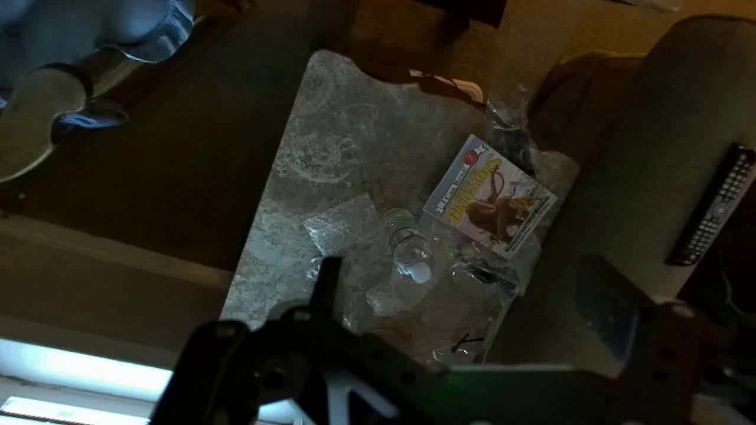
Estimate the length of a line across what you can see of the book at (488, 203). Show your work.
Actual size ≈ 15.1 cm
Edges: (467, 235), (514, 165)
Size in the image = √((514 − 467)² + (235 − 165)²) = 84 px
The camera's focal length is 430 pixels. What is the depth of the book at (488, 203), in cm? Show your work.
Depth = focal length × actual size ÷ size in the image = 430 × 15.1 ÷ 84 = 77.3 cm
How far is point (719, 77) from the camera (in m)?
0.66
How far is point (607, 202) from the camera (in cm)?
76.3
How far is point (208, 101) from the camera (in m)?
1.20
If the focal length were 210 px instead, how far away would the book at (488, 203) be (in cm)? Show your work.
Depth = focal length × actual size ÷ size in the image = 210 × 15.1 ÷ 84 = 37.8 cm
